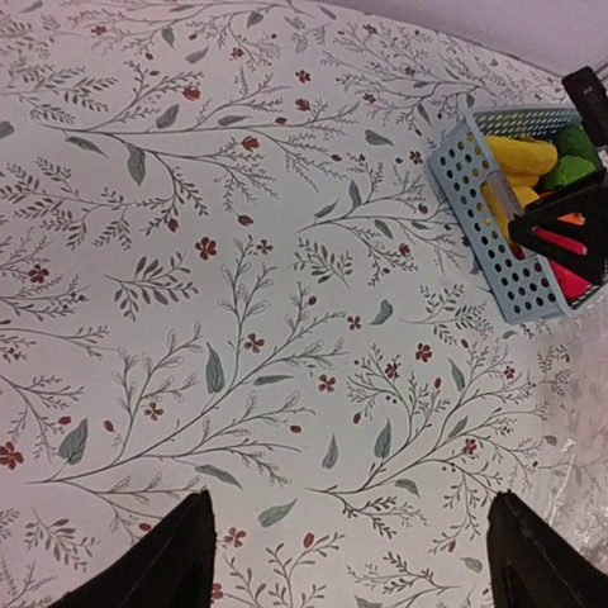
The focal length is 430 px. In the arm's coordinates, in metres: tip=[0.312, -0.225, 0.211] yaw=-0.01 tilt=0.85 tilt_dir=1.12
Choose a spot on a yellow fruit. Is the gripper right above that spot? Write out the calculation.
Yellow fruit: pixel (519, 157)
Going straight down, the gripper lands at: (218, 456)
Gap right in the image ~ 0.249 m
Gap up in the image ~ 0.273 m
Image right, in the arm's axes = (cos(yaw), sin(yaw)) = (cos(-0.01), sin(-0.01)) = (1.000, -0.010)
Image up, in the arm's axes = (-sin(yaw), cos(yaw)) = (0.010, 1.000)
Move = gap right * image right + gap up * image up = 0.249 * (1.000, -0.010) + 0.273 * (0.010, 1.000) = (0.252, 0.271) m
Target = tip + move = (0.312, -0.225) + (0.252, 0.271) = (0.564, 0.046) m
Distance to move = sqrt(0.252**2 + 0.271**2) = 0.370 m
Lined up (within 0.02 m)? 0.370 >= 0.02, so no
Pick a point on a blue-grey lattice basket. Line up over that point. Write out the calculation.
Blue-grey lattice basket: pixel (525, 285)
Going straight down, the gripper lands at: (218, 456)
Gap right in the image ~ 0.248 m
Gap up in the image ~ 0.143 m
Image right, in the arm's axes = (cos(yaw), sin(yaw)) = (cos(-0.01), sin(-0.01)) = (1.000, -0.010)
Image up, in the arm's axes = (-sin(yaw), cos(yaw)) = (0.010, 1.000)
Move = gap right * image right + gap up * image up = 0.248 * (1.000, -0.010) + 0.143 * (0.010, 1.000) = (0.249, 0.141) m
Target = tip + move = (0.312, -0.225) + (0.249, 0.141) = (0.561, -0.084) m
Distance to move = sqrt(0.249**2 + 0.141**2) = 0.286 m
Already lined up (within 0.02 m)? 0.286 >= 0.02, so no
